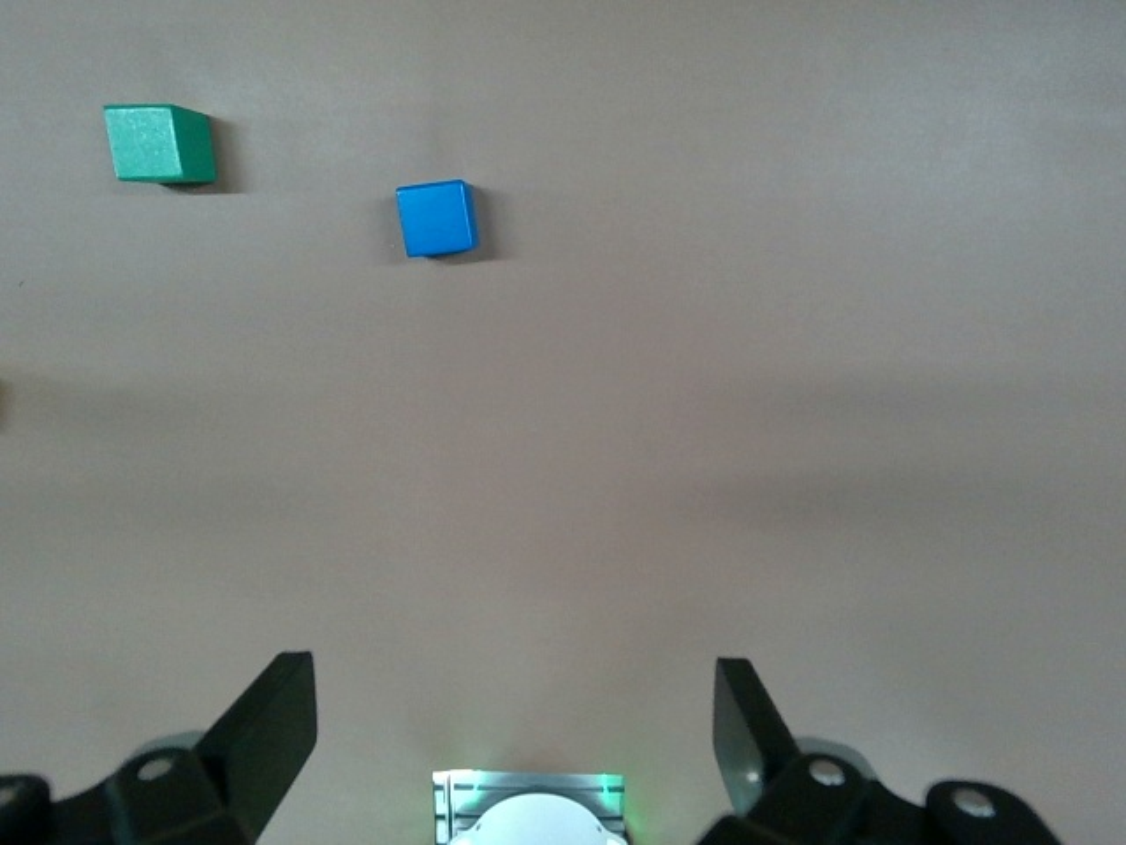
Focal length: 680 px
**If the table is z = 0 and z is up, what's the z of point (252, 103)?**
about 0.0 centimeters

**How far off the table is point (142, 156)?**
about 4.7 centimeters

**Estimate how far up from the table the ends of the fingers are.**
about 42.1 centimeters

